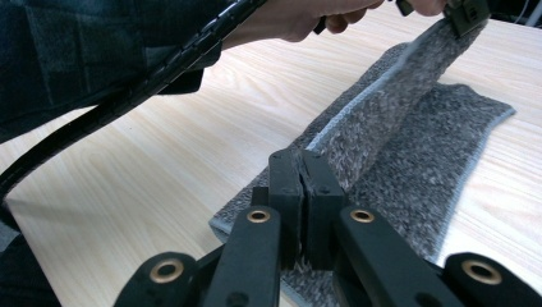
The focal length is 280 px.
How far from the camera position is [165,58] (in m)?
0.128

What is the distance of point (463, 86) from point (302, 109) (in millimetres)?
182

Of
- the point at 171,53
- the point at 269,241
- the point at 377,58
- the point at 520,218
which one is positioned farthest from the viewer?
the point at 377,58

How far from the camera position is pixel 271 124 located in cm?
28.1

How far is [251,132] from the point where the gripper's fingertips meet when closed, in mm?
167

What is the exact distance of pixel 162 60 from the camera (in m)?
0.128

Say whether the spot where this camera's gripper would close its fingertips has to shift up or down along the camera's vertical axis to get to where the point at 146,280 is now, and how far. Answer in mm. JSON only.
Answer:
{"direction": "down", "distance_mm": 18}

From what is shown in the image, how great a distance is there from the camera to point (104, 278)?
0.186 metres

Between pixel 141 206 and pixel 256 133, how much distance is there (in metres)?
0.121

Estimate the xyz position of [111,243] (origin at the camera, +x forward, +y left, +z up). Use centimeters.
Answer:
(20.3, 11.6, -6.6)

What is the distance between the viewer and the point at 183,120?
29.2 cm

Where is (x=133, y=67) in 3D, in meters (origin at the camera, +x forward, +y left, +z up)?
(0.125, 0.062, 0.039)

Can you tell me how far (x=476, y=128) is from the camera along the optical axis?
262 millimetres

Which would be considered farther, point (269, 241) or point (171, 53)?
point (171, 53)

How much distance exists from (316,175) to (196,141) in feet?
0.670

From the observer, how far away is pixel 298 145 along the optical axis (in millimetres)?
259

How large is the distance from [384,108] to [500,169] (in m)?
0.130

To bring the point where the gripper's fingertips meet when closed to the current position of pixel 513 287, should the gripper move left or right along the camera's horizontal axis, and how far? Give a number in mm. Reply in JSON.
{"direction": "right", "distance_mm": 35}

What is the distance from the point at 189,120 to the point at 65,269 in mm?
163

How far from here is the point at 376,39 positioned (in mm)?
391

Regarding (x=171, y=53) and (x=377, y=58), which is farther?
(x=377, y=58)

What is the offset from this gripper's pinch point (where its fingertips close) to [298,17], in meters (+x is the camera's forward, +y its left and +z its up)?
(0.056, -0.008, 0.089)

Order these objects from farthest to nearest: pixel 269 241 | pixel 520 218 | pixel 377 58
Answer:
1. pixel 377 58
2. pixel 520 218
3. pixel 269 241

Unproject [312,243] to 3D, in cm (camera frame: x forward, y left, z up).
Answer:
(7.9, -1.2, -2.6)

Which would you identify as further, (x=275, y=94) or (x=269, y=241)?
(x=275, y=94)

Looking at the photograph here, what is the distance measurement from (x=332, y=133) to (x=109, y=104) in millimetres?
121

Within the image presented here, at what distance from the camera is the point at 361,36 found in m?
0.399
